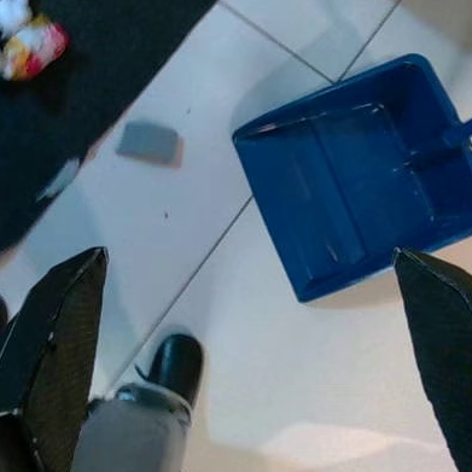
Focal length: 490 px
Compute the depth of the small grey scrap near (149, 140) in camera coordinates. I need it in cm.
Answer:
73.0 cm.
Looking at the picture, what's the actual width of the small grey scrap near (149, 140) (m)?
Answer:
0.060 m.
